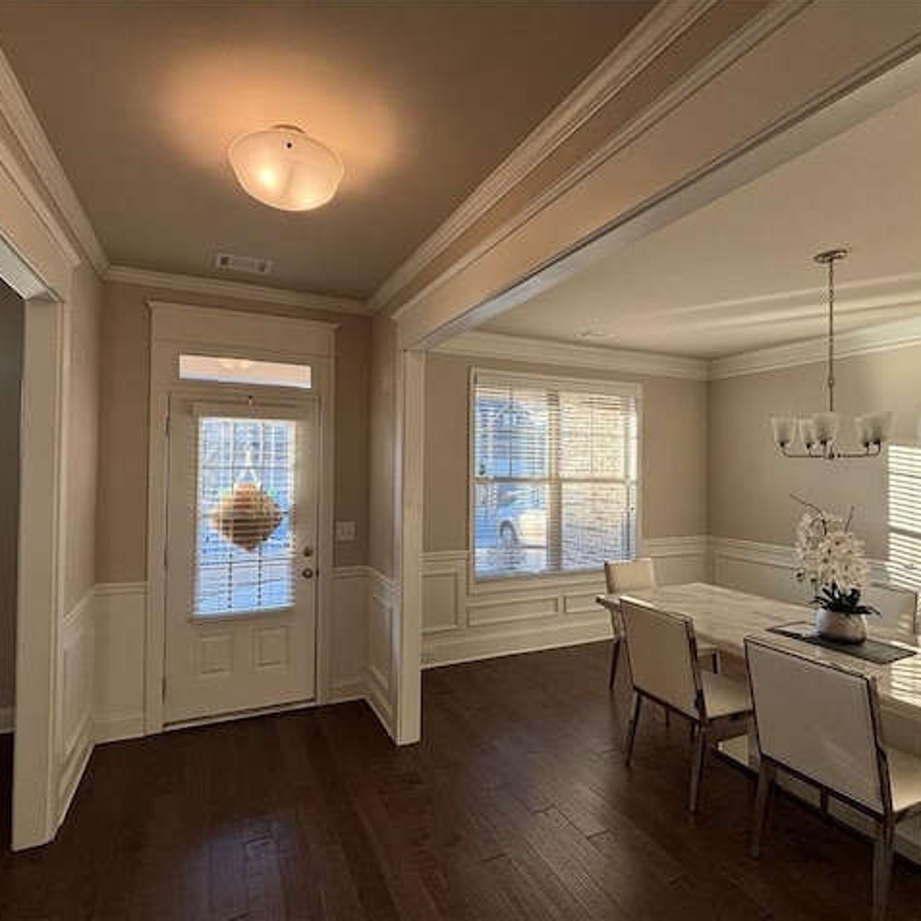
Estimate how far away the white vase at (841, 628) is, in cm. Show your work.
Edges: (815, 623), (867, 630)
Real size ≈ 25.1 cm
Size in the image = sqrt((867 - 815)^2 + (630 - 623)^2) = 52 px
Focal length ≈ 530 px
Depth = focal length * real size / size in the image = 530 * 25.1 / 52 = 255.8 cm
